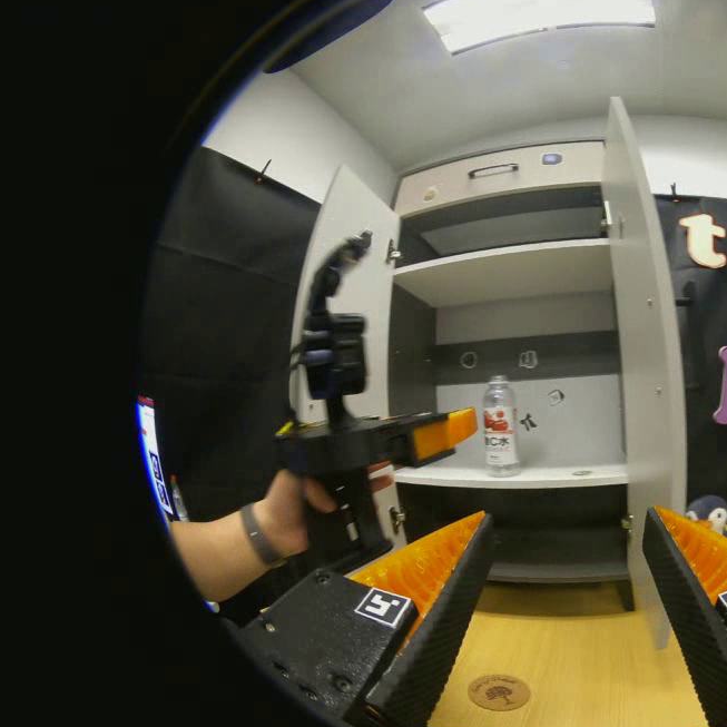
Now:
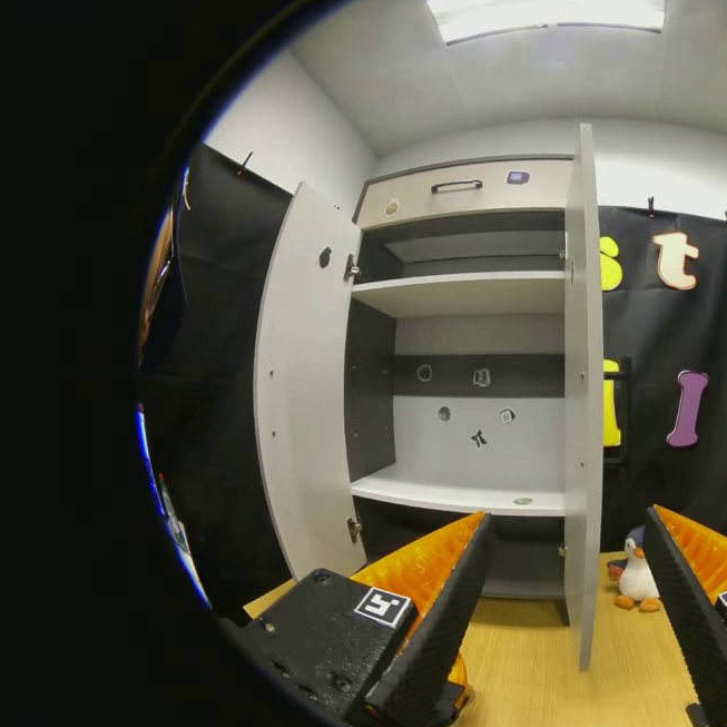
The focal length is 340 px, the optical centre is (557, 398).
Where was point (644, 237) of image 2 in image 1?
[671, 221]
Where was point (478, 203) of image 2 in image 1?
[516, 183]
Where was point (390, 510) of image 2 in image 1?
[433, 498]
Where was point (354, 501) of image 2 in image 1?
[398, 489]
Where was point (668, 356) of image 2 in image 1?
[708, 334]
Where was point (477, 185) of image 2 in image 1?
[513, 167]
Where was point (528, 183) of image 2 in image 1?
[562, 163]
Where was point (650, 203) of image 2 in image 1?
[673, 189]
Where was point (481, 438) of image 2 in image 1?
[530, 421]
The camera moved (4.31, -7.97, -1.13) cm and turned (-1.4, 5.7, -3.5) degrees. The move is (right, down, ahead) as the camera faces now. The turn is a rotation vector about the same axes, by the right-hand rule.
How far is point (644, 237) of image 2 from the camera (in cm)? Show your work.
Same point in image 1: (671, 221)
Lens distortion: too large to triangulate
Depth ≈ 100.4 cm
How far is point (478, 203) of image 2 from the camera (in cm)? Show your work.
Same point in image 1: (516, 183)
Lens distortion: too large to triangulate
Depth ≈ 53.7 cm
